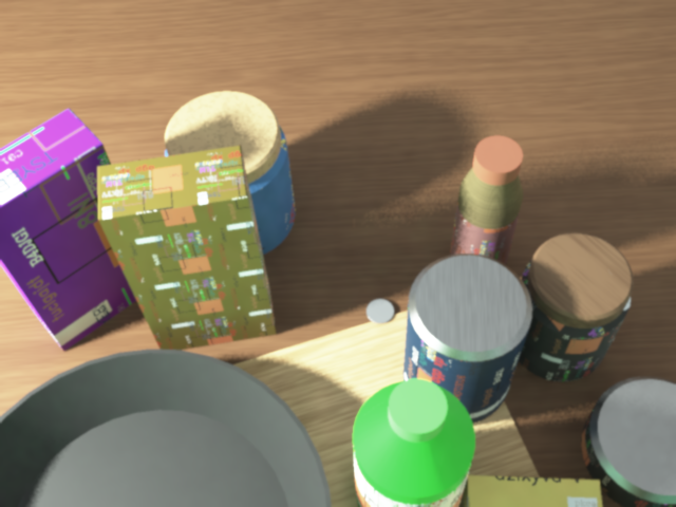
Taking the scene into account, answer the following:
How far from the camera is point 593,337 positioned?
540mm

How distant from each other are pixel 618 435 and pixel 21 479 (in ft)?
1.274

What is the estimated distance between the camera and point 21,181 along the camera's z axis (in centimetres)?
50.2

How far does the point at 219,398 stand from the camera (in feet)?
1.907

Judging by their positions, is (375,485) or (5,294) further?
(5,294)

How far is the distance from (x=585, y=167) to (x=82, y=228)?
400mm

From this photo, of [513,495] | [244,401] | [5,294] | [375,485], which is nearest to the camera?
[375,485]

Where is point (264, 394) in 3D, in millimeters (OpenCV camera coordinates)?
(-48, 92, 559)

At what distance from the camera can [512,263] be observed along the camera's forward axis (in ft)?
2.155

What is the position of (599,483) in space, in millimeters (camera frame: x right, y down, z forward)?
(163, 143, 534)

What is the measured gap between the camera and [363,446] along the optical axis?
1.538 feet

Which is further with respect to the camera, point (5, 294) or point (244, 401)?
point (5, 294)

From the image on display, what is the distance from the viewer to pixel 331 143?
2.382 feet

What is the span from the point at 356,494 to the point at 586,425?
0.521 ft

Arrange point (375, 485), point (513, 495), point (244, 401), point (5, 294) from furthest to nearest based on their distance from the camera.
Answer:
point (5, 294)
point (244, 401)
point (513, 495)
point (375, 485)

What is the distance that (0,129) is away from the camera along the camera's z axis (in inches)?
29.40

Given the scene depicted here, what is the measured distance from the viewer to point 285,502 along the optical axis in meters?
0.559

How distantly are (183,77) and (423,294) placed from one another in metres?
0.367

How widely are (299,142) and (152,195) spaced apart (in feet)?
0.848

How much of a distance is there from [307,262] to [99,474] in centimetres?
21.5

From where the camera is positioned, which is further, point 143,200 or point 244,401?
point 244,401

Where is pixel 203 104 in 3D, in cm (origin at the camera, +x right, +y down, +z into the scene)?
(-9.6, -10.7, 61.4)

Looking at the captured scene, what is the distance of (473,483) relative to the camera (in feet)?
1.761
